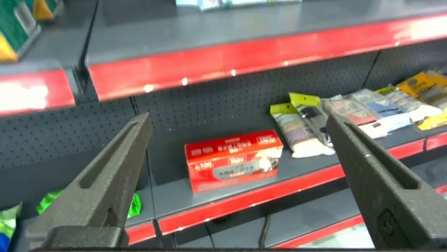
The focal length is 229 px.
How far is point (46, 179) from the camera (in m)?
0.66
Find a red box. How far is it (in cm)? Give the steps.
Position in the image: (232, 163)
Opposite edges: (187, 169), (281, 151)
Size in pixels = √((281 − 187)² + (169 − 151)²) = 96 px
Physical size ≈ 23.4 cm
Depth = focal length × physical size ÷ size in pixels = 229 × 23.4 ÷ 96 = 55.8 cm
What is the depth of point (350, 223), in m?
0.98
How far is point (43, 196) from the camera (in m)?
0.63
